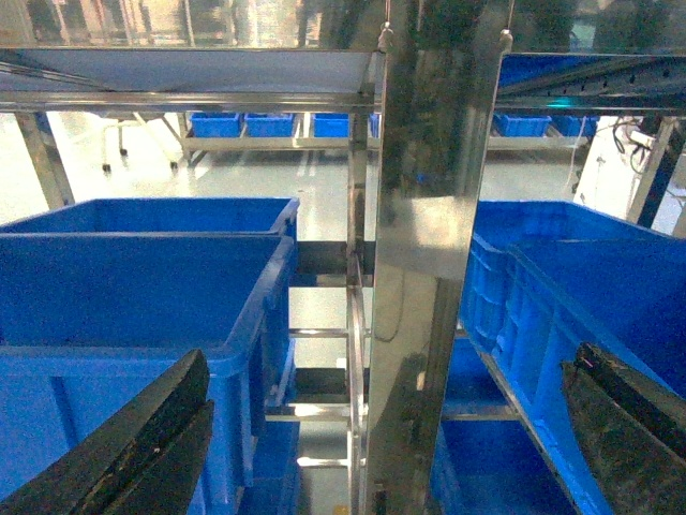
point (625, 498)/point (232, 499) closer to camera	point (625, 498)
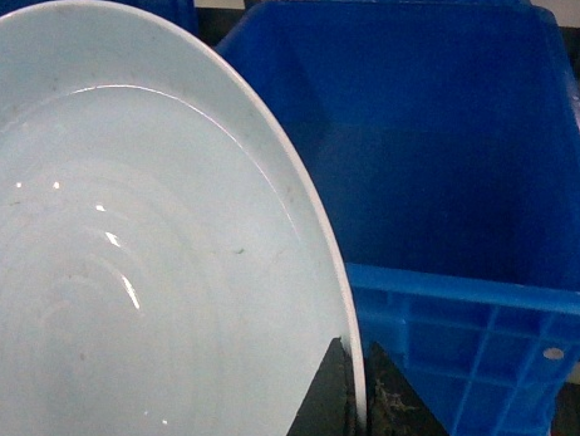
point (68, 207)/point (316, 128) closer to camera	point (68, 207)
